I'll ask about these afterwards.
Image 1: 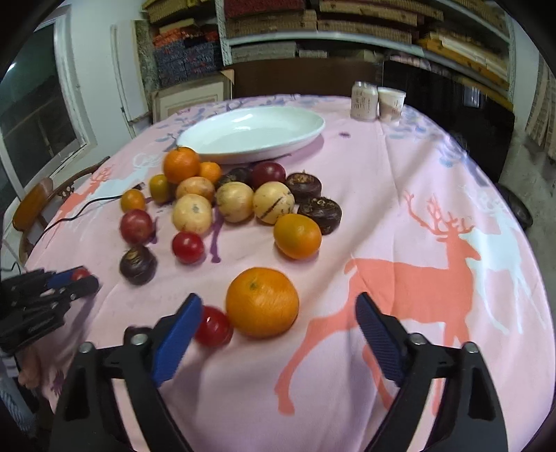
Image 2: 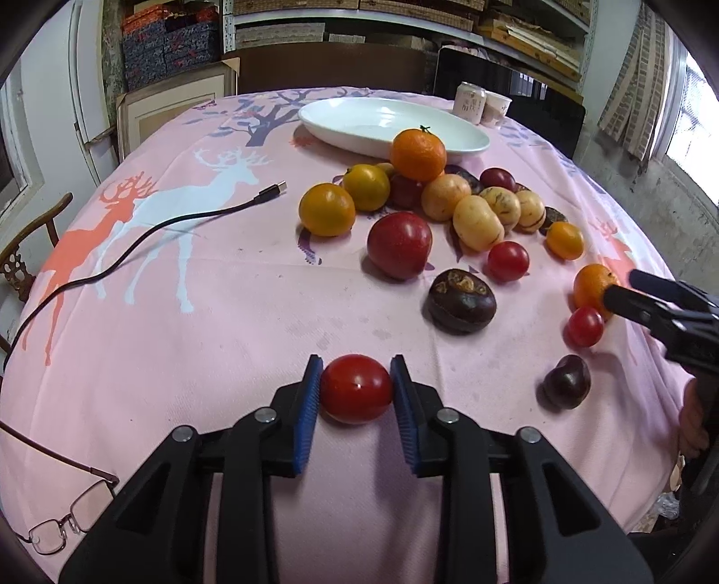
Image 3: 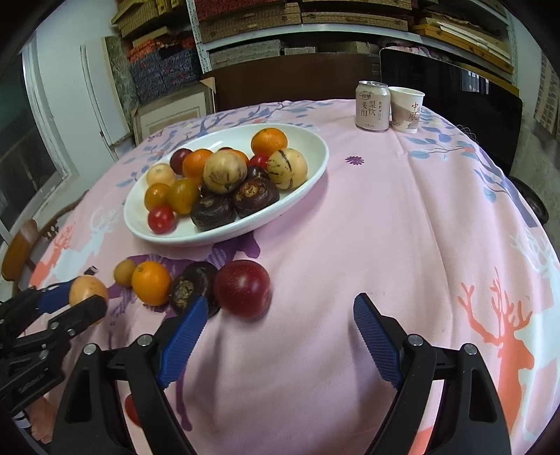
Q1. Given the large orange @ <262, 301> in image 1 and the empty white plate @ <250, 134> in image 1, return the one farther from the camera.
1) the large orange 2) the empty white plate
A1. 2

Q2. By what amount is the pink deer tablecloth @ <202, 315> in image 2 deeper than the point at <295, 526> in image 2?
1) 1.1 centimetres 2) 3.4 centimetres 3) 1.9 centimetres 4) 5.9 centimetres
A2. 4

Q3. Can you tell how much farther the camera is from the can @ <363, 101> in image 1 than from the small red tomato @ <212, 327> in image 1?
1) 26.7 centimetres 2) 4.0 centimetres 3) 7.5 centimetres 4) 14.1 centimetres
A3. 1

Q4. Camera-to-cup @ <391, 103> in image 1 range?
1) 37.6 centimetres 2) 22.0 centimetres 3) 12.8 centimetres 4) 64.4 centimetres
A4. 1

